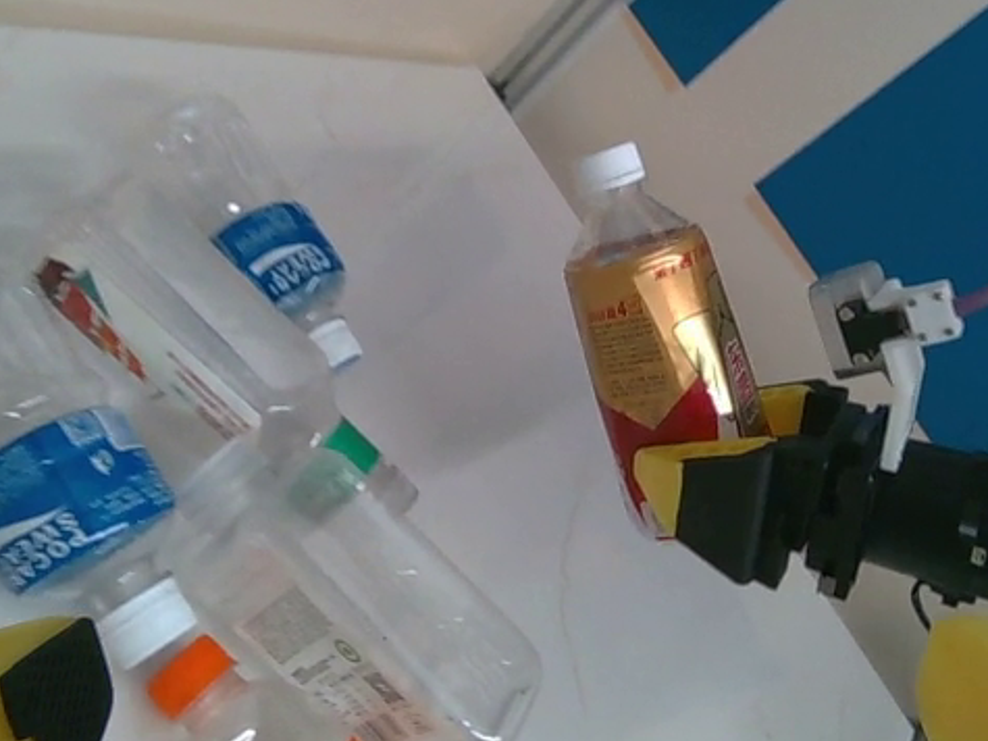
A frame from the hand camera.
> Would a small move of the gripper to the camera's right take it farther from the white printed cap @ column 612, row 167?
no
> The white-ended bottle @ column 225, row 182 never gets reached by a sideways scan starting at the image centre if the scan goes which way, right or left?
right
> In standard pixel coordinates, does the red-labelled bottle @ column 668, row 363 have a larger x-coordinate than the white-ended bottle @ column 225, row 182?
yes
> Seen from the wrist camera, if the arm fetches the white printed cap @ column 612, row 167 and brings it back to the gripper's starting point, is the trip back a move to the left?
yes
